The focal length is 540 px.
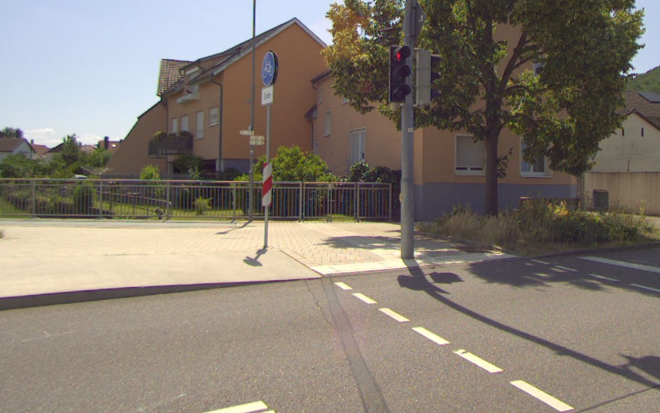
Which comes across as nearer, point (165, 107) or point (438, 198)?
point (438, 198)

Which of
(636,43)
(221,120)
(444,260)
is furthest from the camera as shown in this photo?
(221,120)

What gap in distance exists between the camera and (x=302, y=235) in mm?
11926

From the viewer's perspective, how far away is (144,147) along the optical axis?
46776mm

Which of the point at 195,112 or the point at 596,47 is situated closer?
the point at 596,47

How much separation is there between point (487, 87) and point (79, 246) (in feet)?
31.5

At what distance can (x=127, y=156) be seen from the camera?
152 ft

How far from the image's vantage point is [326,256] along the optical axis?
8702 millimetres

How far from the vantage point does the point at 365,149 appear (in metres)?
23.8

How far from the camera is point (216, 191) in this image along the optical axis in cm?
2811

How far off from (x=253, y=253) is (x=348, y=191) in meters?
12.4

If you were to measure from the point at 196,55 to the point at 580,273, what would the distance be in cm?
2913

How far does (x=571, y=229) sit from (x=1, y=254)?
10283 mm

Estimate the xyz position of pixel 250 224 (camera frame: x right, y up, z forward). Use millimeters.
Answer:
(-2309, -482, 16229)

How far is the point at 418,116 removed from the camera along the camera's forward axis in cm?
1362

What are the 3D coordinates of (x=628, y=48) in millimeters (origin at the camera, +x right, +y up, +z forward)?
(6247, 3173, 10803)

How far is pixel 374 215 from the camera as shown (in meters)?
19.5

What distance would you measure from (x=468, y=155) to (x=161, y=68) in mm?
27985

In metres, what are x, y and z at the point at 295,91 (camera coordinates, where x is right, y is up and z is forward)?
(-1.99, 6.32, 30.75)

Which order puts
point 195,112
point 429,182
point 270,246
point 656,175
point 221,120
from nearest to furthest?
point 270,246 → point 429,182 → point 656,175 → point 221,120 → point 195,112

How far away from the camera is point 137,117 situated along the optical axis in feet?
152

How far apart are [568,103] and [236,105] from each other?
19761 millimetres

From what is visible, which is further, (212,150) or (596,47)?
(212,150)
